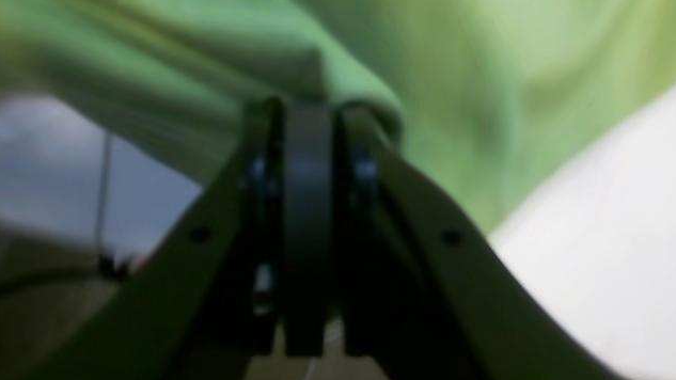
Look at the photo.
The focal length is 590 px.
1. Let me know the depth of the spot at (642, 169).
6.5 in
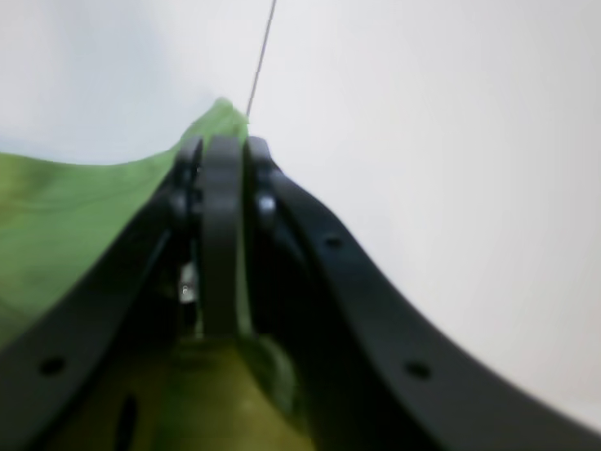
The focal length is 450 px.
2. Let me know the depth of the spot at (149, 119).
7.0 in
